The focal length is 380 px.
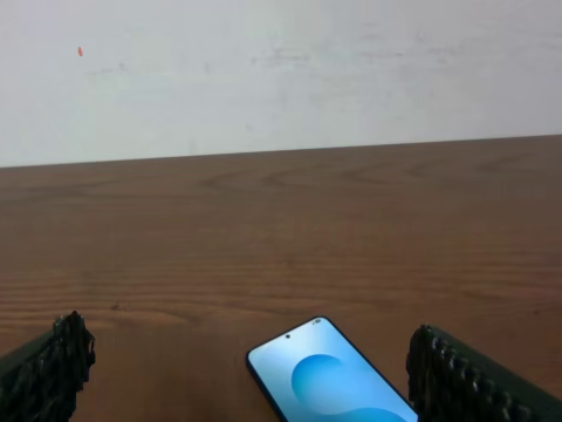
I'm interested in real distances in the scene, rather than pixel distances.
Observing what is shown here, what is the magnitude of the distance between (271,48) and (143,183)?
0.866 feet

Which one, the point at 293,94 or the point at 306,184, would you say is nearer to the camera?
the point at 306,184

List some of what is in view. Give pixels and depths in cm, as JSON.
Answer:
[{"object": "pale wall", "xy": [246, 70], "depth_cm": 55.3}]

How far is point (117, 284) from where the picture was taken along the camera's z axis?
35.0 centimetres

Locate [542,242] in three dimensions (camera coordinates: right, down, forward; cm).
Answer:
(26.7, 3.2, 41.1)

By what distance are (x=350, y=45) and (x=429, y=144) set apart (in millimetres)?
207

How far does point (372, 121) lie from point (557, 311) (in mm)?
376

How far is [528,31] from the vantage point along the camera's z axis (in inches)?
22.81

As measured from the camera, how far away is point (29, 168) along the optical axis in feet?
1.888

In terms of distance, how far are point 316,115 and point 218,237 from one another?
28.5 centimetres

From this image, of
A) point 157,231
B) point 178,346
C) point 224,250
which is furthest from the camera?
point 157,231

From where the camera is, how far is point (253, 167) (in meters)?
0.568

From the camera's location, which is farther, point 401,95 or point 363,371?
point 401,95

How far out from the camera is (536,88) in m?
0.627

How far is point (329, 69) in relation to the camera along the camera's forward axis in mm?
569

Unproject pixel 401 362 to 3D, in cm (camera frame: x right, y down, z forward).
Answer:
(8.7, 11.1, 28.4)

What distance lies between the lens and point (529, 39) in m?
0.585

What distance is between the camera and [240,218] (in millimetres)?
447
